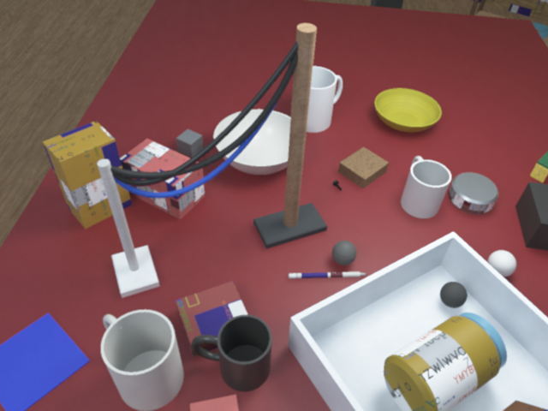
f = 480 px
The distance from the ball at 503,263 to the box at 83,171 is 668 mm.
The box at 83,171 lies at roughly 746 mm from the camera.
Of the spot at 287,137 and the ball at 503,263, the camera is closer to the ball at 503,263.
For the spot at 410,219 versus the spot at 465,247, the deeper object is the spot at 410,219.
